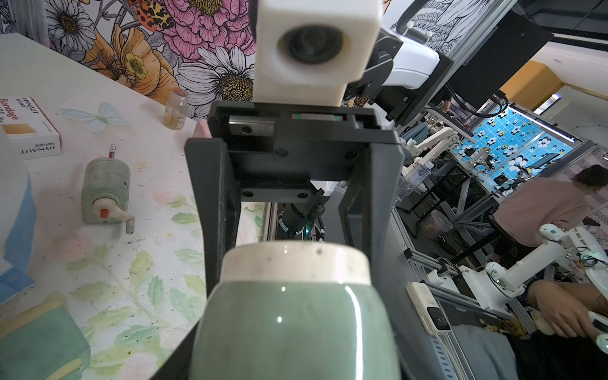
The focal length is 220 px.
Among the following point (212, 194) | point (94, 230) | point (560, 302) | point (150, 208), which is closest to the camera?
point (212, 194)

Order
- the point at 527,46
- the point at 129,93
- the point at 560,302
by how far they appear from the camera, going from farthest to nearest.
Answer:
the point at 560,302 > the point at 527,46 > the point at 129,93

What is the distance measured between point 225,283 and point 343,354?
0.116 ft

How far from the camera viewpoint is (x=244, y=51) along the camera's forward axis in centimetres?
62.6

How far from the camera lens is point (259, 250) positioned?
0.201 feet

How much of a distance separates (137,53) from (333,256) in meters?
0.836

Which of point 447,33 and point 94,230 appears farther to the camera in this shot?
point 447,33

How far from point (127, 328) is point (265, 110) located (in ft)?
1.161

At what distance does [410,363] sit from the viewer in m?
0.063

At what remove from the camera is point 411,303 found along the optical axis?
651 mm

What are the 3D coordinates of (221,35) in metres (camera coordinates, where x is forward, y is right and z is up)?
(0.602, -0.228, 0.397)

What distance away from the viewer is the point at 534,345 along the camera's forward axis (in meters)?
0.790

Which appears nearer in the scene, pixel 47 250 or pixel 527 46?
pixel 47 250

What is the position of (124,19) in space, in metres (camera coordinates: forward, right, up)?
(0.575, -0.480, 0.426)

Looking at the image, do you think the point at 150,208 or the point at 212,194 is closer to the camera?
the point at 212,194

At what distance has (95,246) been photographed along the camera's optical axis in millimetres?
340

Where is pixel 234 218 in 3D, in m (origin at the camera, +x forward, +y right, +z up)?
(0.143, -0.045, -0.017)

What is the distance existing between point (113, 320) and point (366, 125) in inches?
15.49

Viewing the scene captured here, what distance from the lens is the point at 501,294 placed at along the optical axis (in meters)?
0.805

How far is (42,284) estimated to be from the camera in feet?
0.927

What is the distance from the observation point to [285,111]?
0.132m

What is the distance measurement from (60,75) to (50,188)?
0.350m

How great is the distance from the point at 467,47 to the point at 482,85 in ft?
0.592
